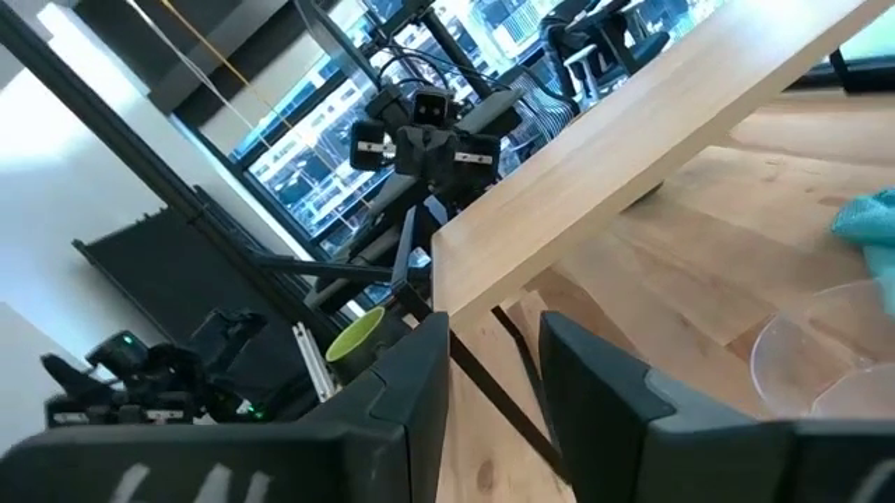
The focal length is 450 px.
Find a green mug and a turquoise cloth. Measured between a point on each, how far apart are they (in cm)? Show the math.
Green mug: at (378, 329), depth ≈ 48.7 cm
Turquoise cloth: at (864, 217), depth ≈ 27.5 cm
Gap across the image ≈ 35.0 cm
Depth gap = 48.7 - 27.5 = 21.2 cm
Straight-line distance = √(gap across the image² + depth gap²) = √(35.0² + 21.2²) = 40.9 cm
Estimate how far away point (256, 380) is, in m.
0.954
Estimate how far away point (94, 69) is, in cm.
305.0
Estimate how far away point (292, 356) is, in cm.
98.9
